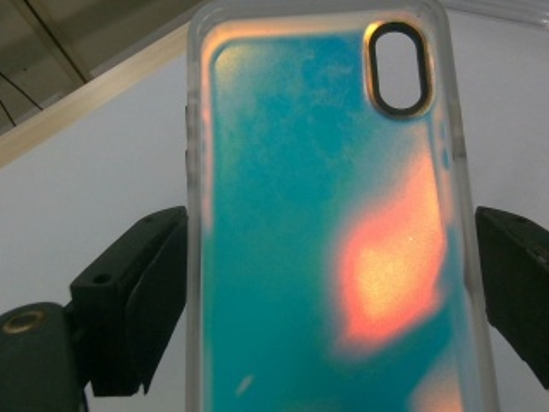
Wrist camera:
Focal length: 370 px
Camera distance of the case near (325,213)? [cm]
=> The depth is 8.5 cm.
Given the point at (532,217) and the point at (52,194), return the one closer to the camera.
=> The point at (532,217) is the nearer one.
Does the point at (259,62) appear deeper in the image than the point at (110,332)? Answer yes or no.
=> Yes.
